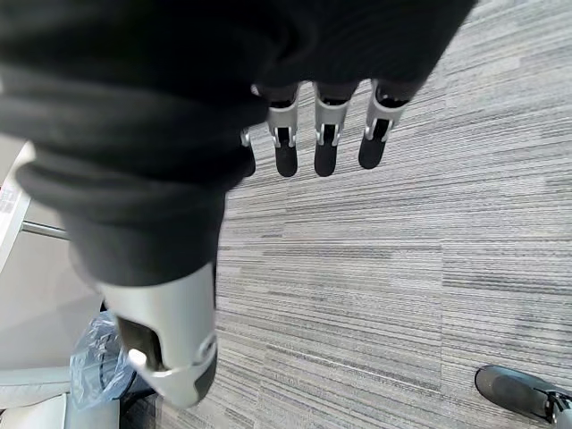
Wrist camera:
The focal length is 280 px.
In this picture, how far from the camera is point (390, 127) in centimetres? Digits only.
14.7
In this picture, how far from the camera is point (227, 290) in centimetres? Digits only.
93.9
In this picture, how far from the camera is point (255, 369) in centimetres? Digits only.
79.4
